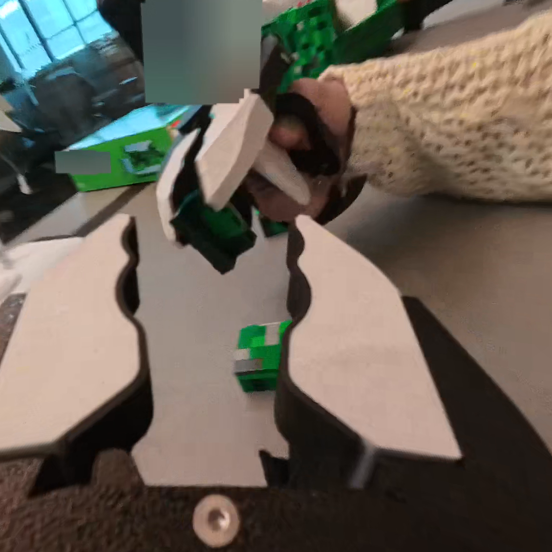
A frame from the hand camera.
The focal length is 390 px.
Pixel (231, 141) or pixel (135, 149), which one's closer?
pixel (231, 141)
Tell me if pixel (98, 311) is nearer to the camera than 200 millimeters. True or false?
True
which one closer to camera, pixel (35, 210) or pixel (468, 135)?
pixel (468, 135)
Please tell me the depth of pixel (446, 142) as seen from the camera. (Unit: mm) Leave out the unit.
263
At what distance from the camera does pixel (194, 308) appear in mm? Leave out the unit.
290
